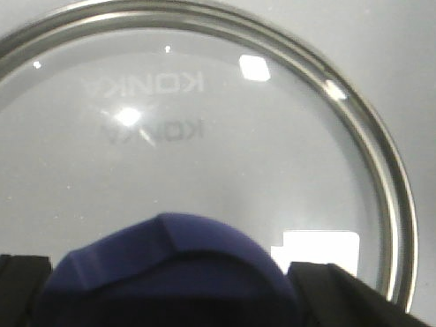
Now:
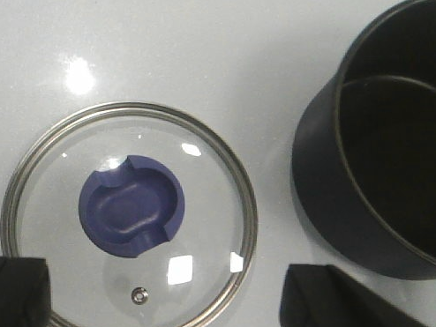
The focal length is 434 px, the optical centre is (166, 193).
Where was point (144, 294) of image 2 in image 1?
out of view
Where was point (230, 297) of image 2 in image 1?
out of view
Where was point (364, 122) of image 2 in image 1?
out of view
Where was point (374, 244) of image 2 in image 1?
out of view
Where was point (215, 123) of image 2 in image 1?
[364, 43]
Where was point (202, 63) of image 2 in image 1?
out of view
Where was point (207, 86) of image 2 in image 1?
out of view
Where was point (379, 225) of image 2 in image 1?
out of view
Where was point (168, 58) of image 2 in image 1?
out of view
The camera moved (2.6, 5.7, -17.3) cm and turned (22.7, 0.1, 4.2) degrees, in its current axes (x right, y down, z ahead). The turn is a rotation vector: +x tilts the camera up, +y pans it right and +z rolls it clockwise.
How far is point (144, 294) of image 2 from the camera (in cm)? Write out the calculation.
Same point in image 1: out of view, so can't triangulate
Depth by eye ≈ 27.2 cm
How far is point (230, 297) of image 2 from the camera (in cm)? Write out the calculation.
Same point in image 1: out of view, so can't triangulate
Depth by eye ≈ 29.3 cm
